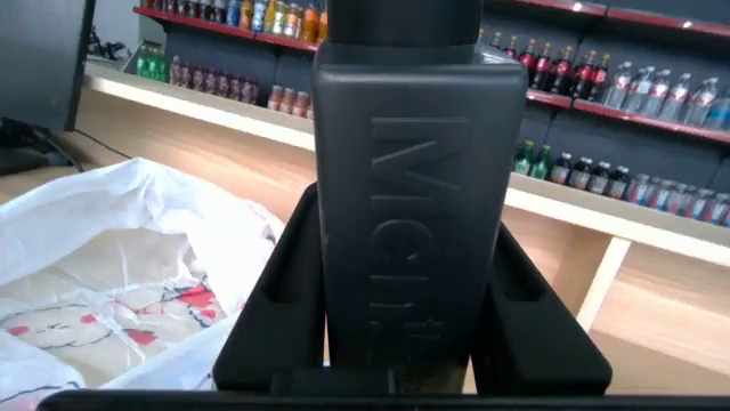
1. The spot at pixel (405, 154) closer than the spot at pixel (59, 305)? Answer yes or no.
Yes
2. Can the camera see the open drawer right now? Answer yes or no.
No
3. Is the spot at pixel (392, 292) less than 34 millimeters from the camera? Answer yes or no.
No
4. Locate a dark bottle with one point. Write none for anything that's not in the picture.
(560, 170)
